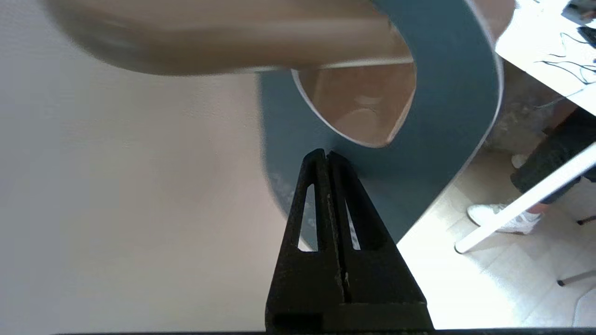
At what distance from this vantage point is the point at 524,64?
767 millimetres

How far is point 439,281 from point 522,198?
1.401ft

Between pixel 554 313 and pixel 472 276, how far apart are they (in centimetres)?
32.6

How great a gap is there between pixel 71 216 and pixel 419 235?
4.133 feet

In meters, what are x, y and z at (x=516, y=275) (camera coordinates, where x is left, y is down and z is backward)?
(-0.887, 0.411, -1.233)

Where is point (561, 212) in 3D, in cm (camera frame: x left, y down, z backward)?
(-126.9, 18.6, -146.4)

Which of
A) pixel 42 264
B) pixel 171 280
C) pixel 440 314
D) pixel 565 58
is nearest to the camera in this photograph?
pixel 42 264

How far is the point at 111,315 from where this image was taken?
15.42 inches

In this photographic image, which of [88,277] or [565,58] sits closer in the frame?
[88,277]

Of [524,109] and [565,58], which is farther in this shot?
[524,109]

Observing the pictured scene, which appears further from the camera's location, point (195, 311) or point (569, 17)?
point (569, 17)

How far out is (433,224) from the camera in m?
1.310

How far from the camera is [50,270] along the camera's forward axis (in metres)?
0.262

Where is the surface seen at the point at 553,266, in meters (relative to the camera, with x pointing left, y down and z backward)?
(-1.079, 0.390, -1.285)

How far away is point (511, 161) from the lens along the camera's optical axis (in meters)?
1.609

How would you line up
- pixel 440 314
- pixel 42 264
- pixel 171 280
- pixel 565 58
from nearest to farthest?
pixel 42 264 < pixel 171 280 < pixel 565 58 < pixel 440 314

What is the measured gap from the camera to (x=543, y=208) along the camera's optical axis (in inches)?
46.84

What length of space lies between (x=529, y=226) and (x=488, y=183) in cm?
27.9

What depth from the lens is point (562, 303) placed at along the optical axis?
3.926 feet

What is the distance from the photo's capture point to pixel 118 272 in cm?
30.9

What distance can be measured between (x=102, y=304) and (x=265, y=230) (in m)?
0.213

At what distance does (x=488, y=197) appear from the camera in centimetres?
144.6

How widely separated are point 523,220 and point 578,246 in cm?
34.4
